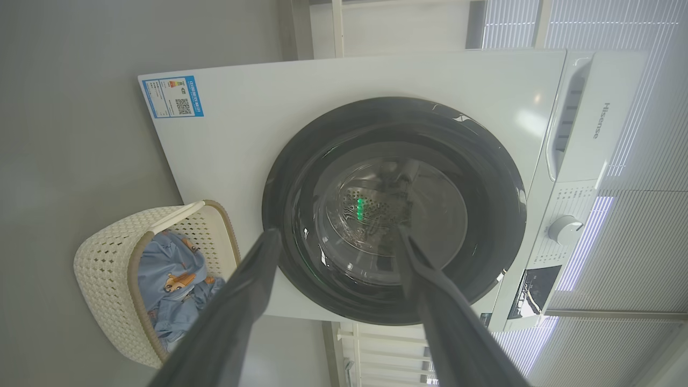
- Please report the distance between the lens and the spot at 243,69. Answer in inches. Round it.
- Close to 16 in.
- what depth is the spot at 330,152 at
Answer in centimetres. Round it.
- Maybe 43 cm.
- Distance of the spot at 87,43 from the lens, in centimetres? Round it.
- That's 38 cm.
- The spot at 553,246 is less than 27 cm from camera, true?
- No
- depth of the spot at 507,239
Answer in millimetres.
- Roughly 446 mm from the viewpoint.
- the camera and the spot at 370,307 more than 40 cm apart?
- Yes
